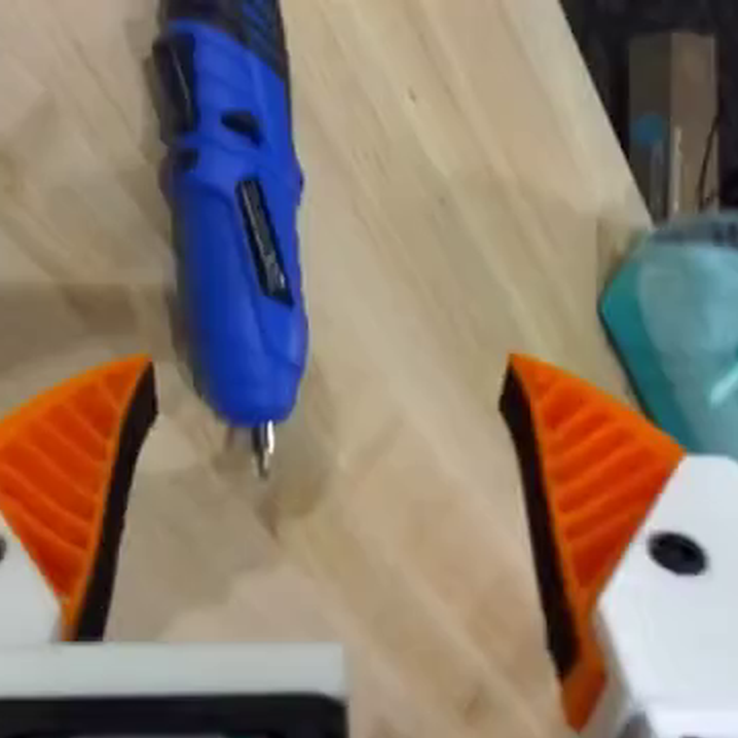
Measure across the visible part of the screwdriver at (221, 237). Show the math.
Physical size ≈ 2.9 cm
Edge pixels: (176, 241), (295, 231)
Size in pixels = √((295 - 176)² + (241 - 231)²) = 119 px
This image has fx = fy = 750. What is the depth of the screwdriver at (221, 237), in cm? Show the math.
Depth = focal length × physical size / size in pixels = 750 × 2.9 / 119 = 18.3 cm
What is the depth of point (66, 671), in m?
0.094
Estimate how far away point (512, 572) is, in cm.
31.0
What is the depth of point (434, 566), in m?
0.284
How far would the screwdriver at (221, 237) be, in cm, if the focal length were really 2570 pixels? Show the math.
Depth = focal length × physical size / size in pixels = 2570 × 2.9 / 119 = 62.6 cm
